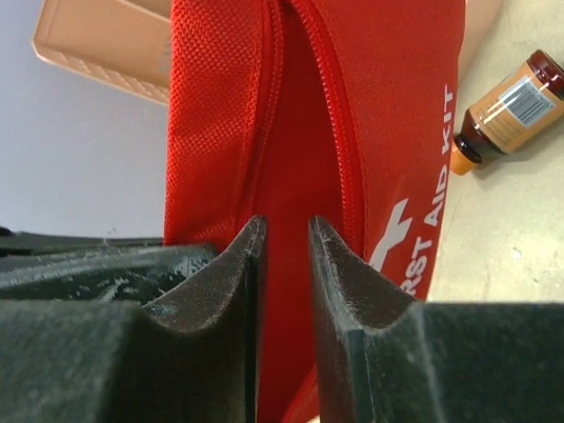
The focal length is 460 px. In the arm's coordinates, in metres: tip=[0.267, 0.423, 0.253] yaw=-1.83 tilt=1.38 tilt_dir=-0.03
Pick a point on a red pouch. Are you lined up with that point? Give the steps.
Red pouch: pixel (313, 79)
Where the gripper would land, going straight down: (297, 227)
Gap right in the image ≈ 0.026 m
Gap up in the image ≈ 0.037 m
Image right, in the arm's axes = (cos(yaw), sin(yaw)) = (cos(-1.83), sin(-1.83)) = (-0.256, -0.967)
Image up, in the arm's axes = (-sin(yaw), cos(yaw)) = (0.967, -0.256)
Move = gap right × image right + gap up × image up = 0.026 × (-0.256, -0.967) + 0.037 × (0.967, -0.256) = (0.029, -0.035) m
New position = tip + move = (0.267, 0.423) + (0.029, -0.035) = (0.296, 0.388) m
Length of the move = √(0.029² + (-0.035)²) = 0.045 m
Lined up (within 0.02 m)? 0.045 ≥ 0.02, so no
